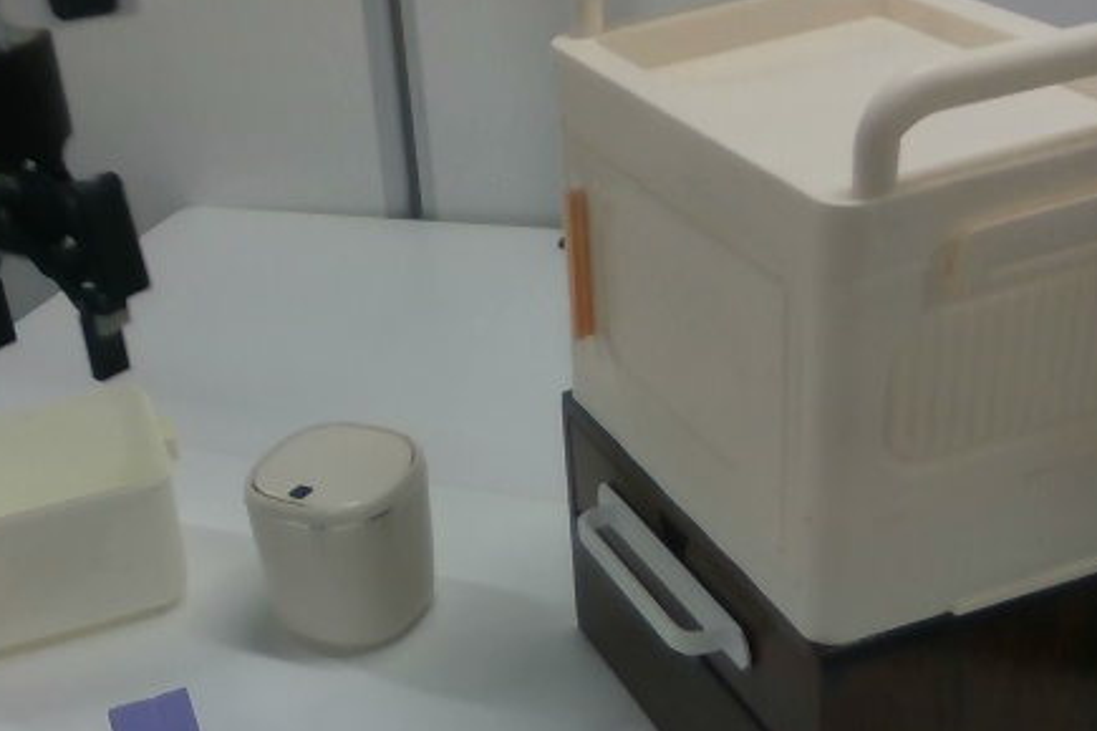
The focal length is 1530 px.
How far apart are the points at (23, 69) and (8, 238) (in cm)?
9.0
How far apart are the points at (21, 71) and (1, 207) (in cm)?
6.8
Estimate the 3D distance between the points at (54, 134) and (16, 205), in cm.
4.0
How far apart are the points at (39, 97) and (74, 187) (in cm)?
4.8
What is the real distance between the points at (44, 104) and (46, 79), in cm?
1.2
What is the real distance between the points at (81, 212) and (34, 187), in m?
0.034
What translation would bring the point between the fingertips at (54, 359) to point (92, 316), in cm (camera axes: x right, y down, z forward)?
2.9, -1.5, -5.0
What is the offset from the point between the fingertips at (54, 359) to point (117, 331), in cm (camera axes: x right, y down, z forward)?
4.1, -0.8, -4.4
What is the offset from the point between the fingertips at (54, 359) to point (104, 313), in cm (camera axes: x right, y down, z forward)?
3.6, -1.6, -5.4
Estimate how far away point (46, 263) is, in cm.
75.5
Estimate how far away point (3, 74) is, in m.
0.711
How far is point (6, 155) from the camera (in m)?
0.727
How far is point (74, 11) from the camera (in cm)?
70.3
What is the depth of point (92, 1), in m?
0.702
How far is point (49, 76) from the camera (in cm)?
73.0
